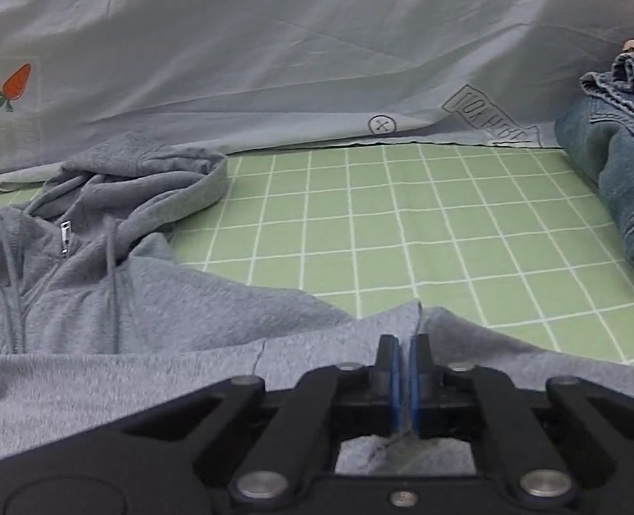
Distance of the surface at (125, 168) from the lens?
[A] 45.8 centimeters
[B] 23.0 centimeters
[A]
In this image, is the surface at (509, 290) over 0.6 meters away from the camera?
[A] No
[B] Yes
[A]
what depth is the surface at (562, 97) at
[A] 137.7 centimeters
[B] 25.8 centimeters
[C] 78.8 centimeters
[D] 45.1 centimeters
[D]
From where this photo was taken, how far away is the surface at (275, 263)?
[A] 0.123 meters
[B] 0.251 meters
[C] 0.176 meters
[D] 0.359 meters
[D]
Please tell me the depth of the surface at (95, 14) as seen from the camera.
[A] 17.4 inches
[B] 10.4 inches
[A]
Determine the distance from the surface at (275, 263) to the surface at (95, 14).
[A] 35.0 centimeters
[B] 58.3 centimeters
[A]
